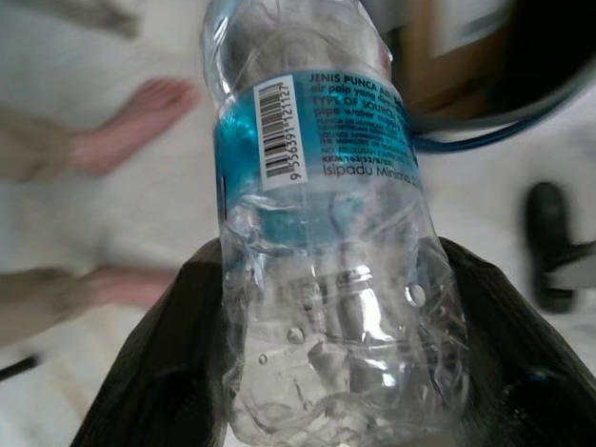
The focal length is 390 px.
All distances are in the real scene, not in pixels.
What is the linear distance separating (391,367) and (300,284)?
0.02m

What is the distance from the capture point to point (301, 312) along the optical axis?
2.82 inches

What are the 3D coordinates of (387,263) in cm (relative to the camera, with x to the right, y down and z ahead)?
(1.7, 0.8, 7.4)

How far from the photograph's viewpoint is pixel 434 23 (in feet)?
1.36

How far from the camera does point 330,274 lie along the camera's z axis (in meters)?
0.07

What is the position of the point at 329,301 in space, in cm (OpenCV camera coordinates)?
(0.6, 1.4, 7.1)

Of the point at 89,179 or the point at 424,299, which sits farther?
the point at 89,179

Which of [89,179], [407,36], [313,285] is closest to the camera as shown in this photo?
[313,285]

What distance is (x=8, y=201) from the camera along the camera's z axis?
82.3 centimetres

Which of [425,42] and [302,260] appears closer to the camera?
[302,260]

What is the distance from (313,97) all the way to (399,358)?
0.05 m

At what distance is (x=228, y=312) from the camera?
0.240 ft

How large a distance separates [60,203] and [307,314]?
2.922 feet

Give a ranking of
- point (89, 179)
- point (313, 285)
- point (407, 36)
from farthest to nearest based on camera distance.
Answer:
point (89, 179) > point (407, 36) > point (313, 285)

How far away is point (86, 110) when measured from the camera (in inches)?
31.36

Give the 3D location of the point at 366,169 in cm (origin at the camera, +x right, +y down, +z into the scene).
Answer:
(1.3, -1.1, 7.6)

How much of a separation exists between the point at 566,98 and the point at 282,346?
1.268ft

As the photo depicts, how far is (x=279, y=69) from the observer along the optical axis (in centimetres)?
8.5

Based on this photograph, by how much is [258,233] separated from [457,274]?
0.129 ft

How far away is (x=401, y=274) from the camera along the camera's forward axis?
74 mm

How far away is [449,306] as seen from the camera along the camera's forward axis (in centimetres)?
7.2

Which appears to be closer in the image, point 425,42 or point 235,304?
point 235,304

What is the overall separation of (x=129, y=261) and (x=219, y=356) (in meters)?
0.77
